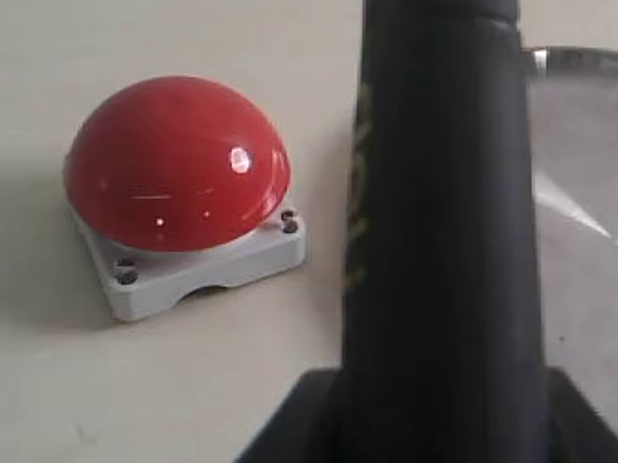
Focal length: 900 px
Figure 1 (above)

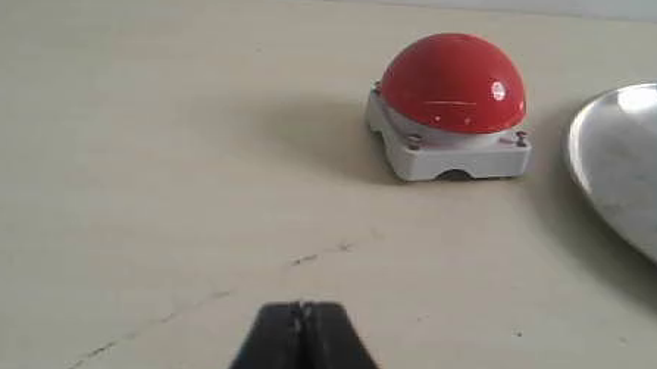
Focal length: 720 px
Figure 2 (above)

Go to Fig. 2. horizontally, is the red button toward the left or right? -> right
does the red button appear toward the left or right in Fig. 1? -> left
